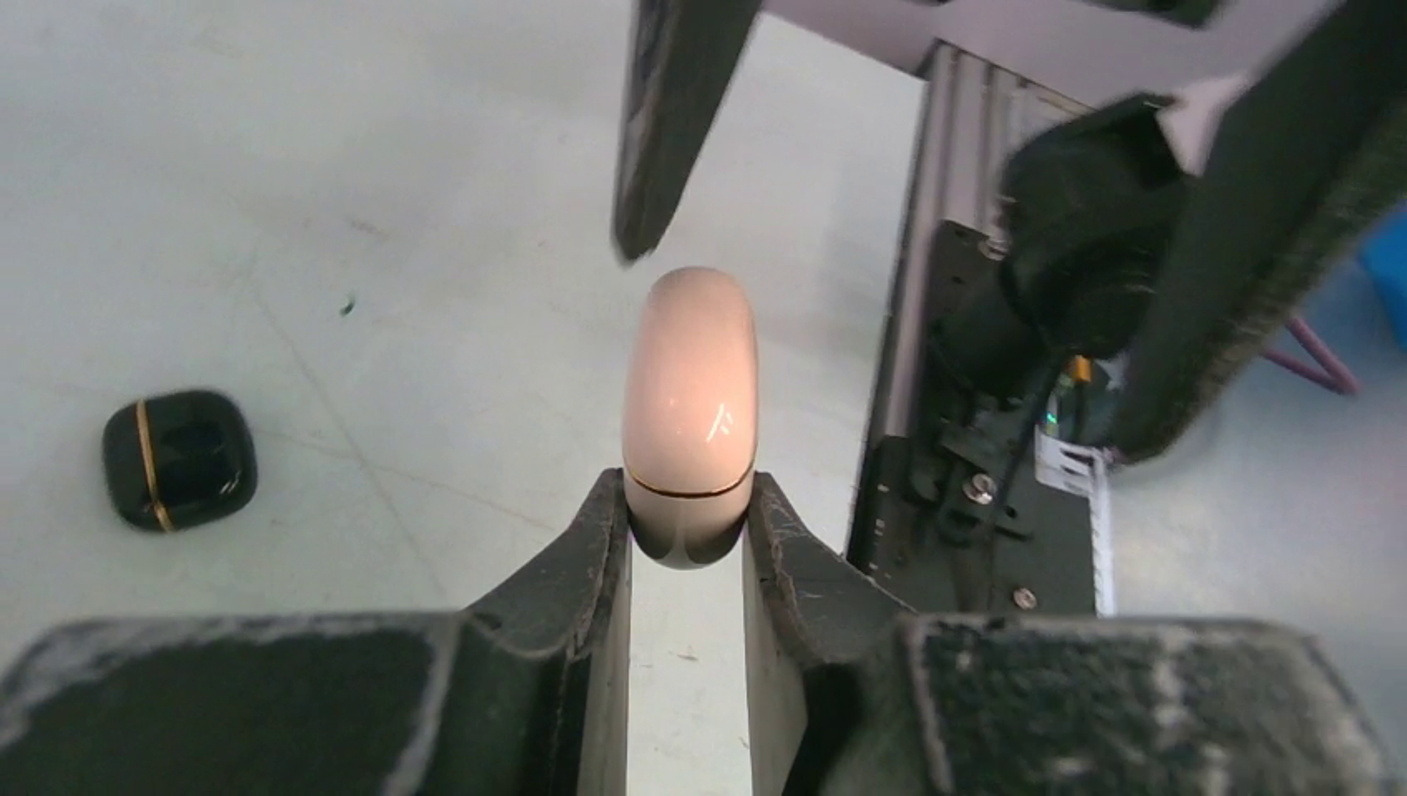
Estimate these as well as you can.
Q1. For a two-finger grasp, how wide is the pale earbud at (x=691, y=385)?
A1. 0.8 inches

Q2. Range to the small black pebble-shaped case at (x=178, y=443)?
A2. 9.9 inches

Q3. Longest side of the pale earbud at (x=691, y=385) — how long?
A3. 2.1 inches

